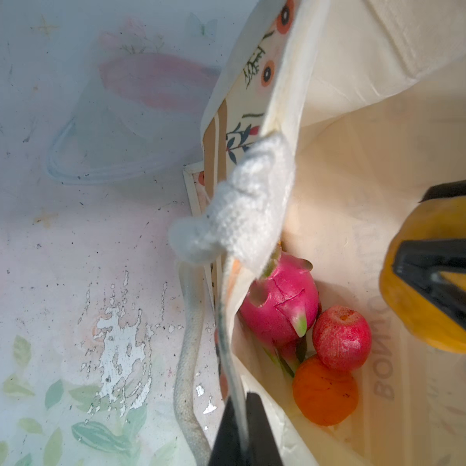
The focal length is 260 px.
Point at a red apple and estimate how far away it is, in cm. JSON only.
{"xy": [341, 339], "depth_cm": 23.4}
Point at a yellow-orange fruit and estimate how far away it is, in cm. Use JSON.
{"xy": [464, 225], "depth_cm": 10.8}
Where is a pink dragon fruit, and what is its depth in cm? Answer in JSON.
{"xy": [278, 302], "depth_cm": 22.6}
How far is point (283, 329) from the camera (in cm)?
23.5
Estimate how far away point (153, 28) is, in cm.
34.9
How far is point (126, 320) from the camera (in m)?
0.302
